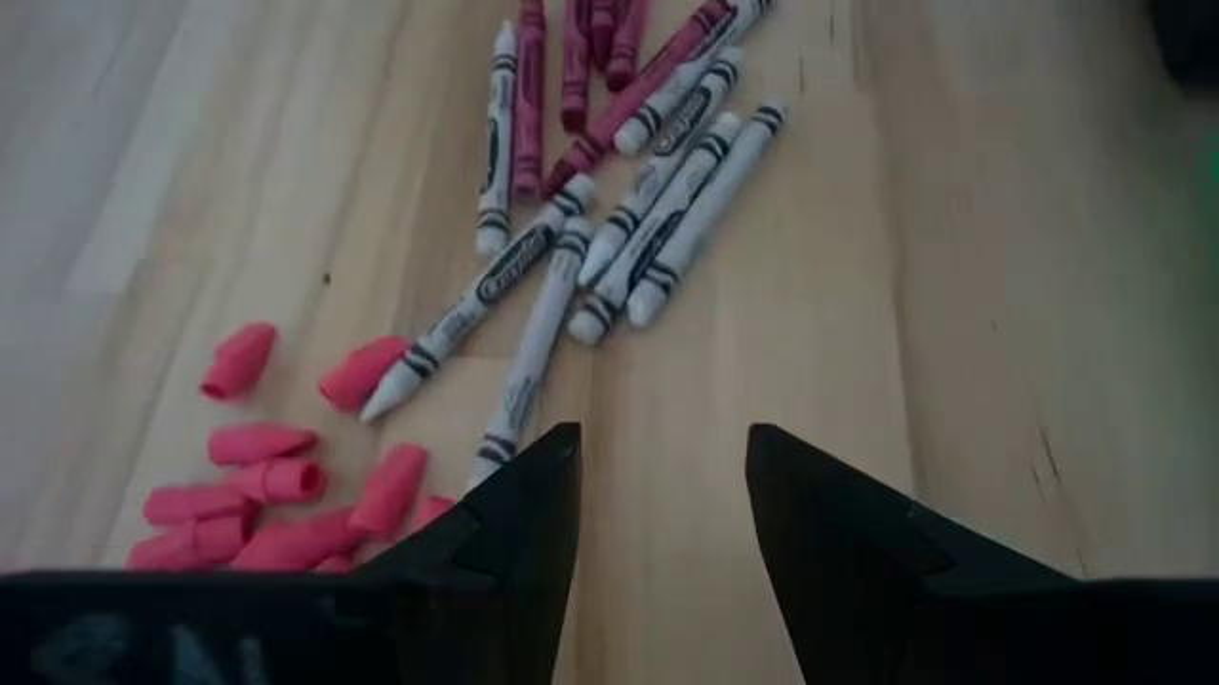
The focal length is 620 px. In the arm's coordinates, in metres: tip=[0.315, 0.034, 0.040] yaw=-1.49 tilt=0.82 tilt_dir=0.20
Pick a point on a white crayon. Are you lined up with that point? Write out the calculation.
White crayon: at (412, 370)
Going straight down, the gripper lands at: (678, 506)
Gap right in the picture ≈ -0.068 m
Gap up in the picture ≈ 0.035 m
Picture right, in the arm's axes = (cos(yaw), sin(yaw)) = (cos(-1.49), sin(-1.49)) = (0.081, -0.997)
Picture up, in the arm's axes = (-sin(yaw), cos(yaw)) = (0.997, 0.081)
Move = gap right · picture right + gap up · picture up = -0.068 · (0.081, -0.997) + 0.035 · (0.997, 0.081) = (0.029, 0.071) m
Target = tip + move = (0.315, 0.034) + (0.029, 0.071) = (0.344, 0.105) m
Distance to move = √(0.029² + 0.071²) = 0.077 m
Lined up (within 0.02 m)? 0.077 ≥ 0.02, so no
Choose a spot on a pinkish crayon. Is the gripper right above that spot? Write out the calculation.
Pinkish crayon: at (530, 31)
Going straight down, the gripper lands at: (678, 506)
Gap right in the picture ≈ -0.042 m
Gap up in the picture ≈ 0.154 m
Picture right, in the arm's axes = (cos(yaw), sin(yaw)) = (cos(-1.49), sin(-1.49)) = (0.081, -0.997)
Picture up, in the arm's axes = (-sin(yaw), cos(yaw)) = (0.997, 0.081)
Move = gap right · picture right + gap up · picture up = -0.042 · (0.081, -0.997) + 0.154 · (0.997, 0.081) = (0.150, 0.054) m
Target = tip + move = (0.315, 0.034) + (0.150, 0.054) = (0.465, 0.088) m
Distance to move = √(0.150² + 0.054²) = 0.159 m
Lined up (within 0.02 m)? 0.159 ≥ 0.02, so no
